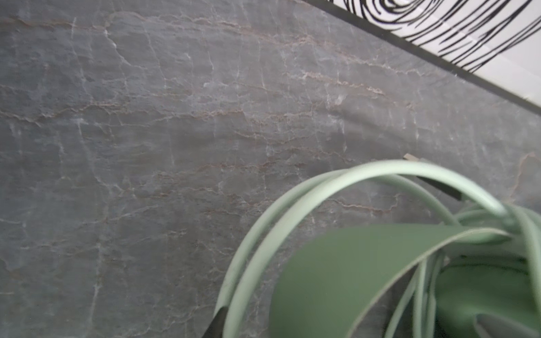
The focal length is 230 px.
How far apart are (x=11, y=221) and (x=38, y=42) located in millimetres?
87

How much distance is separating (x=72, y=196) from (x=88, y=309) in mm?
50

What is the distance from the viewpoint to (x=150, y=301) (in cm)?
10.7

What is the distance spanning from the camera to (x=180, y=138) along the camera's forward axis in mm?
133

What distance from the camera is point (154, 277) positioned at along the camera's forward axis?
4.34 inches

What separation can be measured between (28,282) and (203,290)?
7.4cm

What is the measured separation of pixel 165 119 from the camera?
134 millimetres

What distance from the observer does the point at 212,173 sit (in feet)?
0.44

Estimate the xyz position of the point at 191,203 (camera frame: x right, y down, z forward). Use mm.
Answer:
(-44, 18, 126)

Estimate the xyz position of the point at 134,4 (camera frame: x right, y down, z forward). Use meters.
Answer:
(-0.083, -0.094, 0.147)

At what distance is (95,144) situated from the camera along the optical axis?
0.12 m

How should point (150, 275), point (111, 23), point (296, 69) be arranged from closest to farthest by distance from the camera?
1. point (150, 275)
2. point (111, 23)
3. point (296, 69)

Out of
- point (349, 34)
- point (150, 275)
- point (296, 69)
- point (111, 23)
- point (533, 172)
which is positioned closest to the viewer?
point (150, 275)

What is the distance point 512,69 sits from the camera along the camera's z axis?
28.6cm

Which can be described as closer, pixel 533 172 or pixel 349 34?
pixel 349 34

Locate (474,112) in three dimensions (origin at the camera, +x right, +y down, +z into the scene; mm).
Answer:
(206, -53, 236)

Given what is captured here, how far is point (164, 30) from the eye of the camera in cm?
14.9

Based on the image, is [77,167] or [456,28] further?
[456,28]

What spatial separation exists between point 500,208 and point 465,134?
0.16 m

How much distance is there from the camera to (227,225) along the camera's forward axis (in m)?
0.13

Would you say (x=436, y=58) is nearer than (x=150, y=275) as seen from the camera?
No

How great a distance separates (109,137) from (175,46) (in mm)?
67

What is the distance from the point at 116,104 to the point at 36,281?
0.09 m
